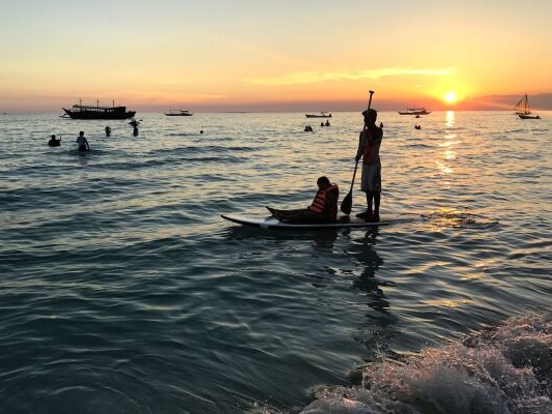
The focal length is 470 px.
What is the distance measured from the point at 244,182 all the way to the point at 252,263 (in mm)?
13448

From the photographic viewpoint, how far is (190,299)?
754 cm

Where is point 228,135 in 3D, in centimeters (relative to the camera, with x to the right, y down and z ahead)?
(-755, -1137, 7346)

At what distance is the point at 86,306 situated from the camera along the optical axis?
7107 mm

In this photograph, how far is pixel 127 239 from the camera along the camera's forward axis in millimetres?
11519

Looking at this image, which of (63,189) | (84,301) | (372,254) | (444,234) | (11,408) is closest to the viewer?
(11,408)

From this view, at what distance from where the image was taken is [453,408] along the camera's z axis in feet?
14.7

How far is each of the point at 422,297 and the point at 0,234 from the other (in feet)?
34.1

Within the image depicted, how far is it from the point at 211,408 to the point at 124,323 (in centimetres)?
248

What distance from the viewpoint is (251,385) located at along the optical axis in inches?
197

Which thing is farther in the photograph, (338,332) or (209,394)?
(338,332)

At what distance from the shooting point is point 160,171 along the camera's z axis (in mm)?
27451

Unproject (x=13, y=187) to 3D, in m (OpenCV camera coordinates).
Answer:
(-11.21, -0.82, 19.57)

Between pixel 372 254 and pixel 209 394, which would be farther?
pixel 372 254

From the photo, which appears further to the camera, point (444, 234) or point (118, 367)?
point (444, 234)

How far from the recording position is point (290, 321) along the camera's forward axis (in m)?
6.73

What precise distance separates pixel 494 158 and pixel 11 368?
3584 centimetres

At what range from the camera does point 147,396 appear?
15.6 ft

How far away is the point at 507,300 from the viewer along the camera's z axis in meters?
7.66

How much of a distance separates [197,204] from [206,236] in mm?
5059

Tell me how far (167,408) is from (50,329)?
8.90 ft

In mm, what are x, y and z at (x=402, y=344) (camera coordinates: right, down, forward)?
(1610, 1753, 6025)

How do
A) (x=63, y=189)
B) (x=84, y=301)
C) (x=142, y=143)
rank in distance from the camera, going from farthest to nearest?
(x=142, y=143), (x=63, y=189), (x=84, y=301)
